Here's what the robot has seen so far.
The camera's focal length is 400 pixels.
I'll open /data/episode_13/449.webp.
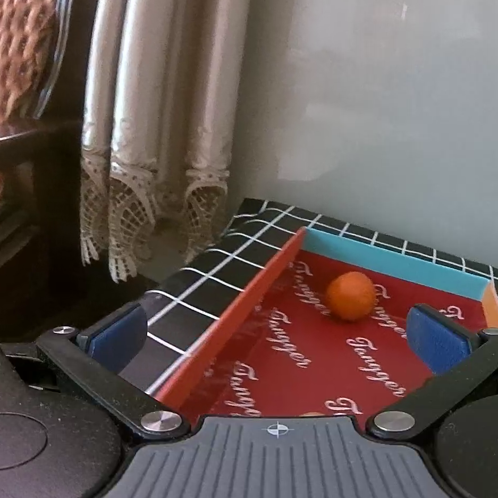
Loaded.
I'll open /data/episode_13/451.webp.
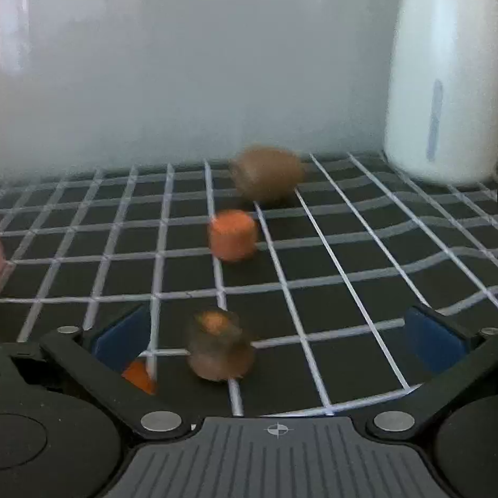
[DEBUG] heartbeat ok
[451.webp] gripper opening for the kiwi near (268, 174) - 0.060 m
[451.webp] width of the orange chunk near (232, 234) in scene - 0.032 m
